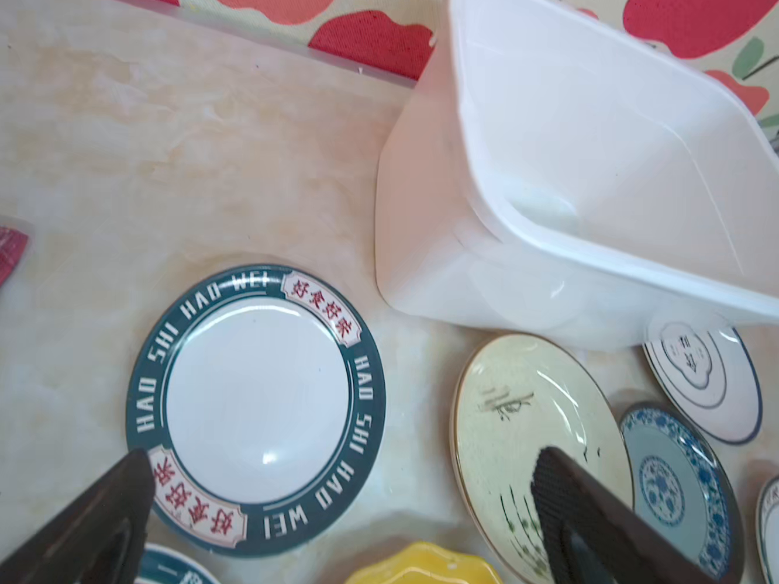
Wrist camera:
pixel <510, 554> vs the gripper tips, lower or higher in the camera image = lower
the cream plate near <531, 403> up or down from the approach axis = down
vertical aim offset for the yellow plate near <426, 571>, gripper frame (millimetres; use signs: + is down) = 218
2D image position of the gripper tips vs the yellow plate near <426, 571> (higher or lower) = higher
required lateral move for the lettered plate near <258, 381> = left
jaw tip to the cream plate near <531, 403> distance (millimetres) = 323
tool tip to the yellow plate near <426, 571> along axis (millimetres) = 80
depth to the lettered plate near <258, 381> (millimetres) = 291
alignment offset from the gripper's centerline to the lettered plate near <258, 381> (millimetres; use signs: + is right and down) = -65, 130
